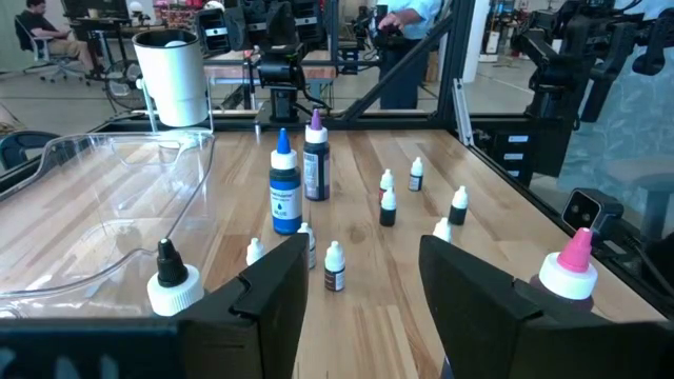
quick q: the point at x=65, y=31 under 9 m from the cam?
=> yes
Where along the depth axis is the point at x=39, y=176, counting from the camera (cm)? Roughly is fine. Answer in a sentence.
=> The camera sees the point at x=39, y=176 at a depth of 53 cm.
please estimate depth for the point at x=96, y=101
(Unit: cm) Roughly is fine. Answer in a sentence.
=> The z-distance from the camera to the point at x=96, y=101 is 414 cm.
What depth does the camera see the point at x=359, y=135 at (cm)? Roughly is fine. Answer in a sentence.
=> The point at x=359, y=135 is at a depth of 73 cm.
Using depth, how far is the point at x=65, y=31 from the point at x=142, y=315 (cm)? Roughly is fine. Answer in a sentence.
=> The Euclidean distance from the point at x=65, y=31 to the point at x=142, y=315 measures 546 cm.
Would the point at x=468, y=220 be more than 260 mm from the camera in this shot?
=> yes
